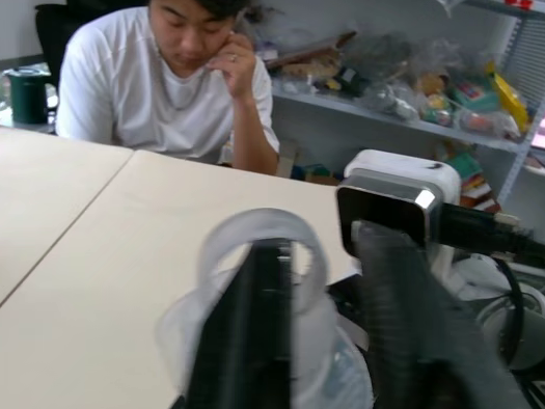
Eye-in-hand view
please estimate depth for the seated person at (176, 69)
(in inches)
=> 34.7 inches
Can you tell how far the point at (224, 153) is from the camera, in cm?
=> 102.3 centimeters
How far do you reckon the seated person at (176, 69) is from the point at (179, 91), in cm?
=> 5.4 centimeters
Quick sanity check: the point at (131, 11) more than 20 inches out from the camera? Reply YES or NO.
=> YES
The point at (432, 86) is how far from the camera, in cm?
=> 151.4 centimeters
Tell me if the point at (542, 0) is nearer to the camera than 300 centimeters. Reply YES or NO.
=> YES
